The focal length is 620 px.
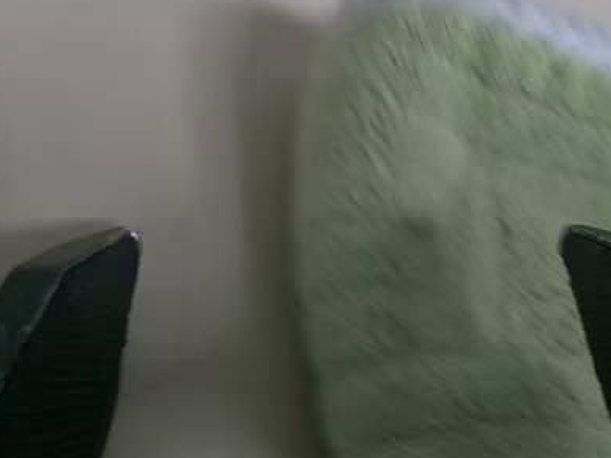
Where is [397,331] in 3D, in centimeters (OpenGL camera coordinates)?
(1.5, -1.7, -10.5)

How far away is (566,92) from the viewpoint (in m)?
0.140

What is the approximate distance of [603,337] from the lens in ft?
0.300

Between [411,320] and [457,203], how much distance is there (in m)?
0.026

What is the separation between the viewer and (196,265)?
0.108m

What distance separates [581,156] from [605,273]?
6.0 centimetres

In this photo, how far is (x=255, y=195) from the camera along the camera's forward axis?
120mm

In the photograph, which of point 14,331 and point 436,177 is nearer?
point 14,331

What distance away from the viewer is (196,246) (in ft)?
0.358

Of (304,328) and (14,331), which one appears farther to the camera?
(304,328)

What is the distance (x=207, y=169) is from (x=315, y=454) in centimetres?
5.4

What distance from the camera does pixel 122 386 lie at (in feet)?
0.308

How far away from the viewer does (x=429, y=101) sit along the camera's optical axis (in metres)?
0.121

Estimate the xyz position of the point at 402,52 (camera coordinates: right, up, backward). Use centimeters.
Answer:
(1.9, 3.4, -12.0)

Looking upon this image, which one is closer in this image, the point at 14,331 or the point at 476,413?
the point at 14,331

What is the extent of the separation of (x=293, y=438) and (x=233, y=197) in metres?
0.044

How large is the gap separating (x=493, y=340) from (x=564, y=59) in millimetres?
70

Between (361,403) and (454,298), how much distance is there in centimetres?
2.5

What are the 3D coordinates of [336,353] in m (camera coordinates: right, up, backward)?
(0.005, -0.021, -0.105)

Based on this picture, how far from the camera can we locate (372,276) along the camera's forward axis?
107 mm

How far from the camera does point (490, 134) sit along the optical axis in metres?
0.130

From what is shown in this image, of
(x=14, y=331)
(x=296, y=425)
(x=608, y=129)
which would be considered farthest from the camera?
(x=608, y=129)

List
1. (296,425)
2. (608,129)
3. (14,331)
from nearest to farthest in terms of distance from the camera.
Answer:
(14,331)
(296,425)
(608,129)
